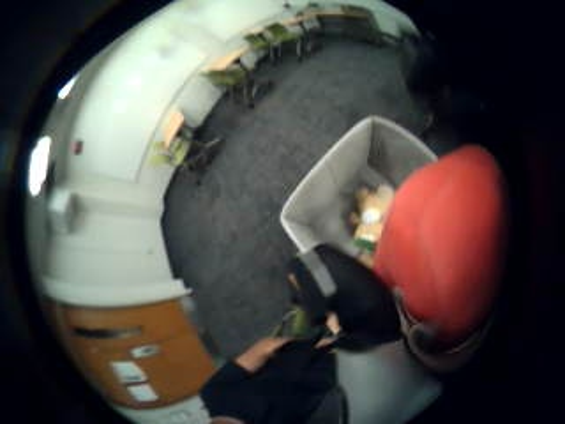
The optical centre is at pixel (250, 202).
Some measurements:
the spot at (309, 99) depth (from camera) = 1.35 m
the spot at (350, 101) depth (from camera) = 1.05 m
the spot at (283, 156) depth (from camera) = 1.41 m
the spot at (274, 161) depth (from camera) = 1.46 m
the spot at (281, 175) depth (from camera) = 1.39 m
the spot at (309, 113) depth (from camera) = 1.31 m
